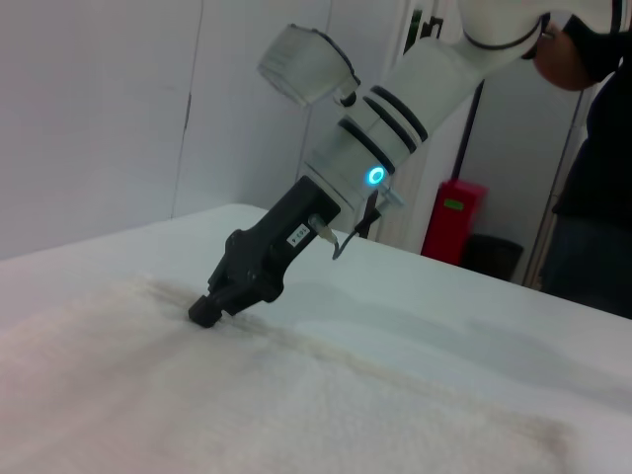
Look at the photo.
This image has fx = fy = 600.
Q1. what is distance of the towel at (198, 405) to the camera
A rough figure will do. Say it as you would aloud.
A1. Three hundred seventy-eight millimetres.

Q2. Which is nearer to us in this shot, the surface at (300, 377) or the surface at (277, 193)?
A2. The surface at (300, 377).

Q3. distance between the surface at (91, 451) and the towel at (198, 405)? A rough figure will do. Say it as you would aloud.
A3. Seventy-five millimetres.

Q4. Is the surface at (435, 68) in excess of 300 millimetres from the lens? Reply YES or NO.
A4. YES.

